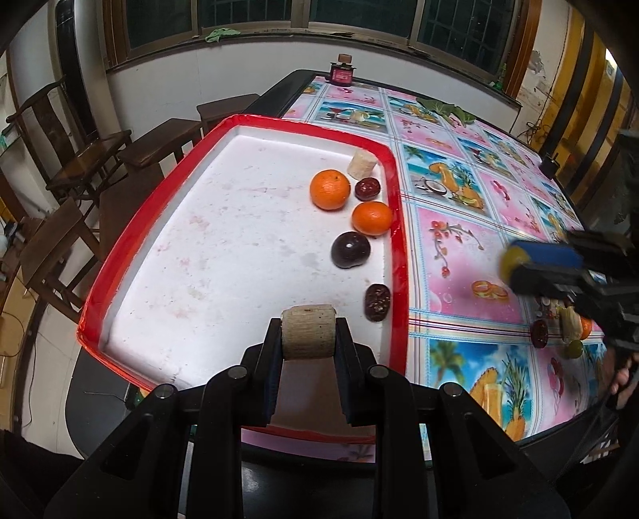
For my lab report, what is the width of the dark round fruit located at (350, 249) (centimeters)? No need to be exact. Approx. 3 cm
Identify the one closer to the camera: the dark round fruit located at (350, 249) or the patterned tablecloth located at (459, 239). The dark round fruit
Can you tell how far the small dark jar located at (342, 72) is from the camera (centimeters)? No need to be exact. Approx. 48 cm
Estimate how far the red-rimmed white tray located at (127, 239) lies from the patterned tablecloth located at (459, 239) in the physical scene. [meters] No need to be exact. Approx. 0.31 m
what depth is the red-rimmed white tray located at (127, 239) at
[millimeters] Approx. 152 mm
